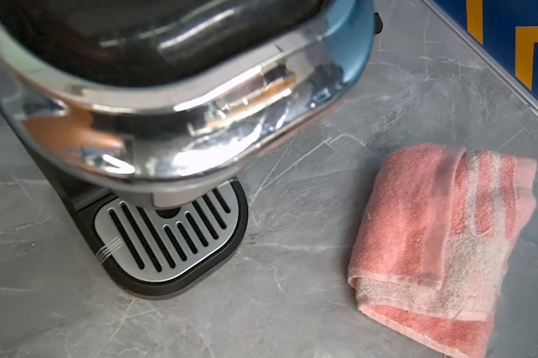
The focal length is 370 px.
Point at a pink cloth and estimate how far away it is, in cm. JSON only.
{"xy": [453, 202], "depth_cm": 27.5}
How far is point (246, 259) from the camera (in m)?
0.29
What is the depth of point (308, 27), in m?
0.08
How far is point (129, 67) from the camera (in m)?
0.07
